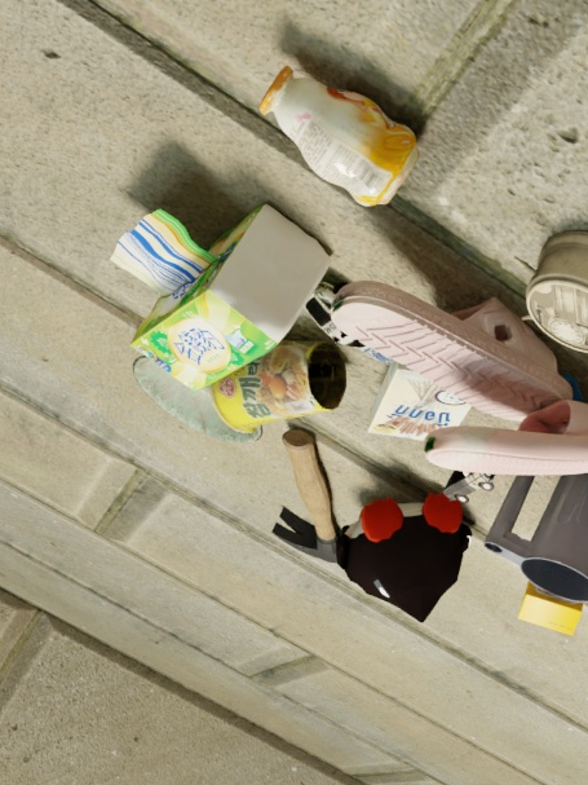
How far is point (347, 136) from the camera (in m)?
0.79
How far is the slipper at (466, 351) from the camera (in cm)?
97.9
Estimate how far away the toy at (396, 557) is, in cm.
138.6
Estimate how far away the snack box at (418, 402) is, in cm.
111.1
